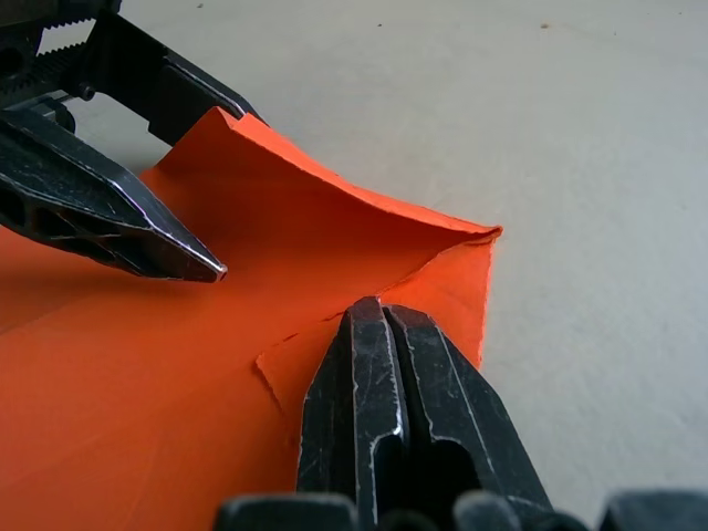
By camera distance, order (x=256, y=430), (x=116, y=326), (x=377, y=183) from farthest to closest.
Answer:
(x=377, y=183), (x=116, y=326), (x=256, y=430)

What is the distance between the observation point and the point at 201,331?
0.108m

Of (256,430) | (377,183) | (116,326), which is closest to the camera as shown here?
(256,430)

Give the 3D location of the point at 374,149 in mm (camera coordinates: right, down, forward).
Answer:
(7, -40, 153)

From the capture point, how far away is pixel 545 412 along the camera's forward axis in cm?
9.4

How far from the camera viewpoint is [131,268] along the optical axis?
10.7 centimetres

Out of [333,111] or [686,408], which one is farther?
[333,111]

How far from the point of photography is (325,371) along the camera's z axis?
72 millimetres

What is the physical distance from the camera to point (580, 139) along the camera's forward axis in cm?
14.8

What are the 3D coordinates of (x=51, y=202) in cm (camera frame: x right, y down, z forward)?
(-6.6, -1.3, 9.3)

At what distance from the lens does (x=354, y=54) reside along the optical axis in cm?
19.6

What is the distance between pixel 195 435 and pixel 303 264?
0.158 ft

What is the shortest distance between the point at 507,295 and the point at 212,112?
90mm

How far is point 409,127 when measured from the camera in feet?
0.526

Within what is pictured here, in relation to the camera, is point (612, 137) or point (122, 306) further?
point (612, 137)

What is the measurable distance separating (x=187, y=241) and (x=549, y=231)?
99mm

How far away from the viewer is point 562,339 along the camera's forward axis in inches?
4.12

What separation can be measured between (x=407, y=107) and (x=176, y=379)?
128 millimetres

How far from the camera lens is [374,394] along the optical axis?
0.063 metres

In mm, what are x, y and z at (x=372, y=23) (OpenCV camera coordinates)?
(9, -118, 211)

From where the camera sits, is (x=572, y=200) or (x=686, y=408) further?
(x=572, y=200)

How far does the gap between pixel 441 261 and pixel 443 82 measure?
9.7 cm

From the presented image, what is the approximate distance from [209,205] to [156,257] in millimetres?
24
